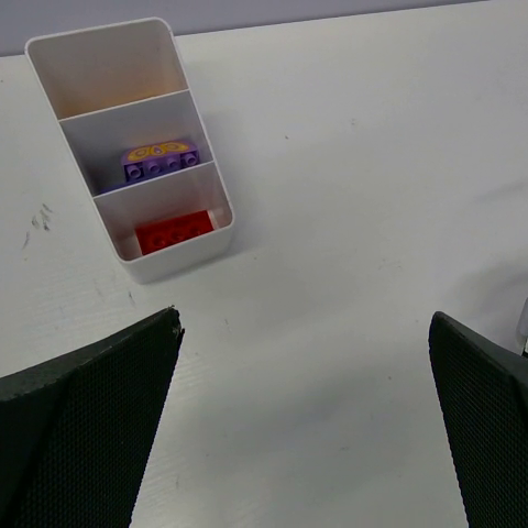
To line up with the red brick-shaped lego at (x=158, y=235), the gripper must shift left.
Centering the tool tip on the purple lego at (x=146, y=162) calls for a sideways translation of 13.8cm left.
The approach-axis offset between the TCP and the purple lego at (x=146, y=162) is 20.5cm.
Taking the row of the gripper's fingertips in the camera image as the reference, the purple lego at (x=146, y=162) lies above it.
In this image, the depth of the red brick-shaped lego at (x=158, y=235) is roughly 37.9cm.
